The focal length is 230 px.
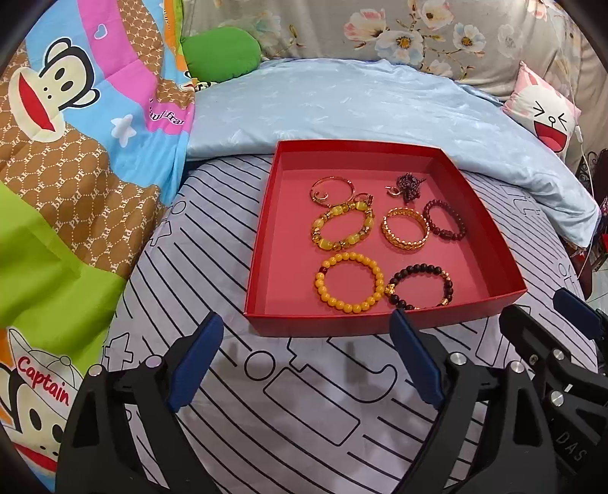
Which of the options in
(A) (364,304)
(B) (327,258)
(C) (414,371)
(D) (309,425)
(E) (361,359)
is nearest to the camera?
(C) (414,371)

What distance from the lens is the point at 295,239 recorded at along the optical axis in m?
0.244

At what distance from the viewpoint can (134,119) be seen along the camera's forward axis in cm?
28.1

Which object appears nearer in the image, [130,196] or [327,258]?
[327,258]

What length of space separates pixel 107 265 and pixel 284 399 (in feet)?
0.838

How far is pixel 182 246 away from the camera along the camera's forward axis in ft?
0.802

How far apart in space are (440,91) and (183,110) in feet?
2.743

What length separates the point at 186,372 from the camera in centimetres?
6.5

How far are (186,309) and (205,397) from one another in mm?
85

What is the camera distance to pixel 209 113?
0.411m

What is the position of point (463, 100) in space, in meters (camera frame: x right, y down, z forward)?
(0.587, -0.541, 0.582)

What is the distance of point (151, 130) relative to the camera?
0.340 metres

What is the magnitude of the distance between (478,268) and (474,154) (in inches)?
9.28

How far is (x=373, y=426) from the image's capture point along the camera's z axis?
5.24 inches

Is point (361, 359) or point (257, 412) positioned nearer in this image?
point (257, 412)

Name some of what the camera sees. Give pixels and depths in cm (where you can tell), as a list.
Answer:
- red tray (288, 243): 24.1 cm
- light blue quilt (361, 106): 41.1 cm
- thin gold bangle (331, 186)
- cartoon monkey blanket (68, 125)
- green cushion (220, 53)
- pink face pillow (547, 110)

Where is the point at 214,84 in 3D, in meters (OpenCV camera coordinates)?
(-0.322, -0.579, 0.644)

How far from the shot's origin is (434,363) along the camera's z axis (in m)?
0.065
